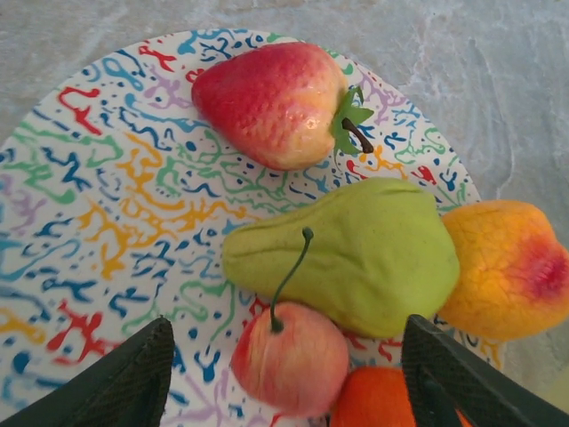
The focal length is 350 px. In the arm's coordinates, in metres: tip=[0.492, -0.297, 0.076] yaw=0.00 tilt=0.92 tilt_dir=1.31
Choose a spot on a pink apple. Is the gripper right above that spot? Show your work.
Pink apple: at (293, 368)
Going straight down, the gripper lands at: (260, 341)
Offset right in the image: about 0.009 m
Offset up in the image: about -0.009 m
Image right, in the arm's axes = (cos(yaw), sin(yaw)) = (cos(0.00), sin(0.00)) = (1.000, 0.000)
Image up, in the arm's axes = (-sin(yaw), cos(yaw)) = (0.000, 1.000)
Move = offset right * image right + offset up * image up = 0.009 * (1.000, 0.000) + (-0.009) * (0.000, 1.000) = (0.009, -0.009) m
Goal = tip + move = (0.492, -0.297) + (0.009, -0.009) = (0.501, -0.306) m
Distance to move = sqrt(0.009^2 + (-0.009)^2) = 0.013 m
Lined up (within 0.02 m)? 0.013 < 0.02, so yes
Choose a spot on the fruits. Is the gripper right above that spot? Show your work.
Fruits: at (356, 254)
Going straight down, the gripper lands at: (260, 341)
Offset right in the image: about 0.027 m
Offset up in the image: about 0.028 m
Image right, in the arm's axes = (cos(yaw), sin(yaw)) = (cos(0.00), sin(0.00)) = (1.000, 0.000)
Image up, in the arm's axes = (-sin(yaw), cos(yaw)) = (0.000, 1.000)
Move = offset right * image right + offset up * image up = 0.027 * (1.000, 0.000) + 0.028 * (0.000, 1.000) = (0.027, 0.028) m
Goal = tip + move = (0.492, -0.297) + (0.027, 0.028) = (0.519, -0.269) m
Distance to move = sqrt(0.027^2 + 0.028^2) = 0.039 m
Lined up (within 0.02 m)? 0.039 >= 0.02, so no
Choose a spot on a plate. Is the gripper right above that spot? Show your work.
Plate: at (98, 222)
Going straight down, the gripper lands at: (260, 341)
Offset right in the image: about -0.065 m
Offset up in the image: about 0.049 m
Image right, in the arm's axes = (cos(yaw), sin(yaw)) = (cos(0.00), sin(0.00)) = (1.000, 0.000)
Image up, in the arm's axes = (-sin(yaw), cos(yaw)) = (0.000, 1.000)
Move = offset right * image right + offset up * image up = -0.065 * (1.000, 0.000) + 0.049 * (0.000, 1.000) = (-0.065, 0.049) m
Goal = tip + move = (0.492, -0.297) + (-0.065, 0.049) = (0.427, -0.248) m
Distance to move = sqrt((-0.065)^2 + 0.049^2) = 0.081 m
Lined up (within 0.02 m)? 0.081 >= 0.02, so no
